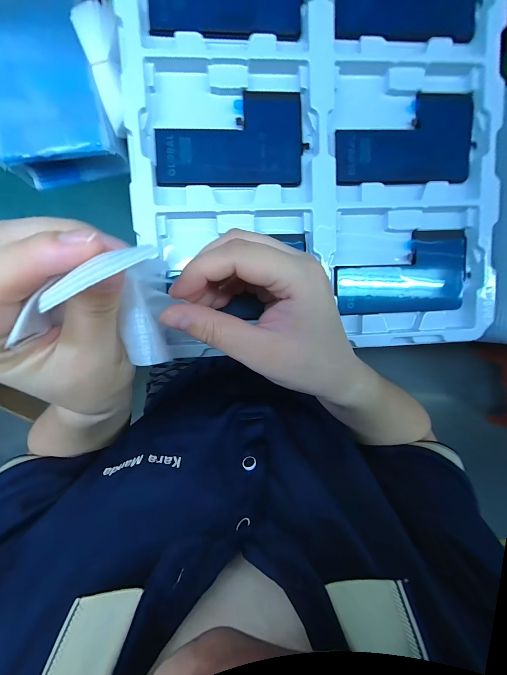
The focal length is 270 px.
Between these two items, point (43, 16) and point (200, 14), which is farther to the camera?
point (43, 16)

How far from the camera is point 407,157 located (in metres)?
0.212

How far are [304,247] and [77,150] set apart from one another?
0.286 meters

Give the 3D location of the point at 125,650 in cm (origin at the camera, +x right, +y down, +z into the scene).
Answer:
(-5.7, 13.9, 11.9)

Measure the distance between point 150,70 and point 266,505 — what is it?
0.321 meters

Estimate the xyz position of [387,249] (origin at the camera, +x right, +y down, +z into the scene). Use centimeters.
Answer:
(11.1, -7.3, 22.2)

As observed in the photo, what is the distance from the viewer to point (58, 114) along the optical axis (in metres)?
0.290

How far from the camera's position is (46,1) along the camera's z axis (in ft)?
0.926

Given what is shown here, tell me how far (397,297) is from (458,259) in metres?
0.056

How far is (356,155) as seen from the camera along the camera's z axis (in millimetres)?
207

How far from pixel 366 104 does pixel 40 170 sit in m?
0.366

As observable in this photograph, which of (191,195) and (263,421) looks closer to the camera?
(191,195)

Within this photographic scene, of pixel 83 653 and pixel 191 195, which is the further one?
pixel 191 195

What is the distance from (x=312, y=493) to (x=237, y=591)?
0.075 meters

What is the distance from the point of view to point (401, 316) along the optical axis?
0.759 feet

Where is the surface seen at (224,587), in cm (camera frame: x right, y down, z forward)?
(-1.8, 15.4, 16.5)

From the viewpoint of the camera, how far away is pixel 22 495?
0.660 ft

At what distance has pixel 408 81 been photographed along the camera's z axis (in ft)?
0.671

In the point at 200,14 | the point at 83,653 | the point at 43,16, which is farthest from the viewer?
the point at 43,16

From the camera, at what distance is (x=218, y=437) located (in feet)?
0.818

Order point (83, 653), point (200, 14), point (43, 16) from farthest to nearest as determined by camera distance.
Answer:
point (43, 16) → point (200, 14) → point (83, 653)

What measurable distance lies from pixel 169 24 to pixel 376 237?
214mm

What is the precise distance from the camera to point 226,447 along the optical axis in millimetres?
241
